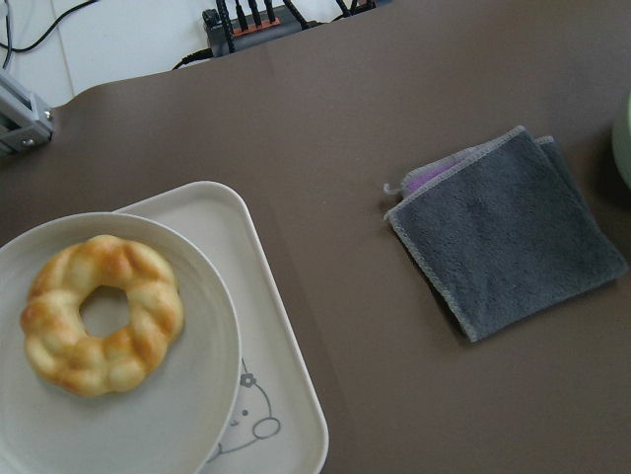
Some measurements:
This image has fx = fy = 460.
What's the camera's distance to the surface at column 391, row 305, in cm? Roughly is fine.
approx. 32 centimeters
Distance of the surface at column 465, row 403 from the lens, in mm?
approx. 304 millimeters
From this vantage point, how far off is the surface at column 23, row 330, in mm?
approx. 301 millimeters
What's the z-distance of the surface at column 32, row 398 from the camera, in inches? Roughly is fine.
approx. 12 inches
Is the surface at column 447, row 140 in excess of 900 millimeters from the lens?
nope
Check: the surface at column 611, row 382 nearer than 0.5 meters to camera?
yep
